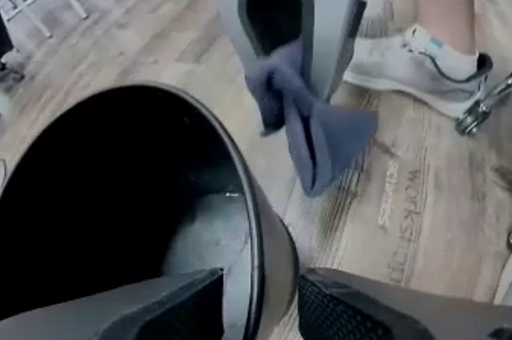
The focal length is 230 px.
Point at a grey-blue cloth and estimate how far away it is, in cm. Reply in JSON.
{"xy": [327, 135], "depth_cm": 14.5}
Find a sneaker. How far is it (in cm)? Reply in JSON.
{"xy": [395, 62], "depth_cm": 34.7}
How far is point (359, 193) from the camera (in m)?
0.328
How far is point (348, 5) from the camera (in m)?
0.101
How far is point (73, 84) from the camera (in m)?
0.664
